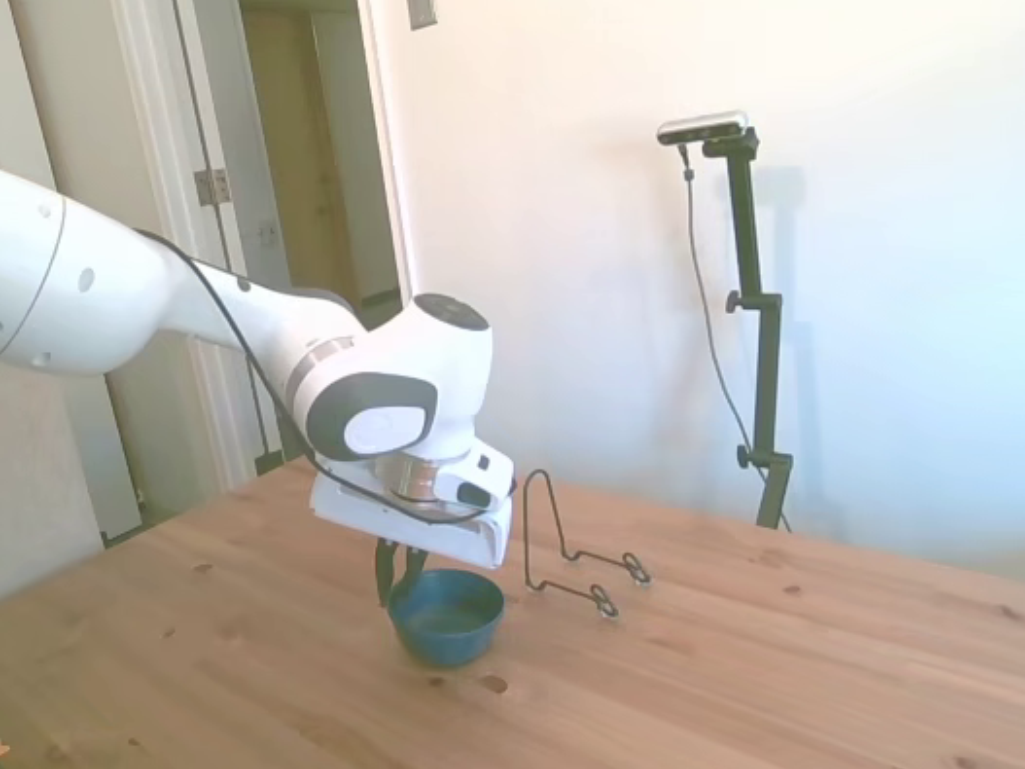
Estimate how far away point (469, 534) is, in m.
0.727
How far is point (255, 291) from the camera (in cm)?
64.6
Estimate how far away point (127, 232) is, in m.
0.488
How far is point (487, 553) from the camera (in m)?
0.731
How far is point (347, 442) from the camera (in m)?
0.600
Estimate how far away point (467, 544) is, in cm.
73.2
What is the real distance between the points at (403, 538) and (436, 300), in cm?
24.7
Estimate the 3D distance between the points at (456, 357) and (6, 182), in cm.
33.7
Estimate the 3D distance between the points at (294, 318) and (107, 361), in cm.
20.2
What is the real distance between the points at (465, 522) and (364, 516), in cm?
10.1
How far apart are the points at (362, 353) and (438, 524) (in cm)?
21.2
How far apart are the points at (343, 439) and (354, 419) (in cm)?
1.9
